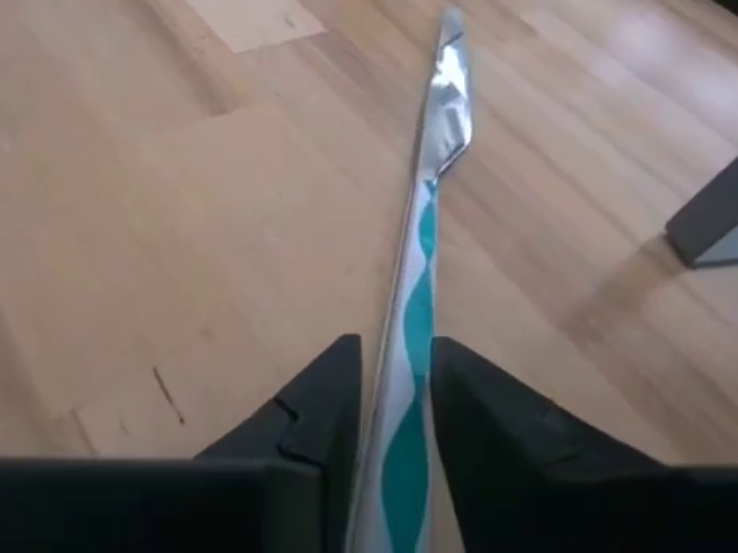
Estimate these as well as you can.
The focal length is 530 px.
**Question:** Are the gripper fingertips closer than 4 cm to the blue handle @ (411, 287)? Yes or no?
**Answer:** yes

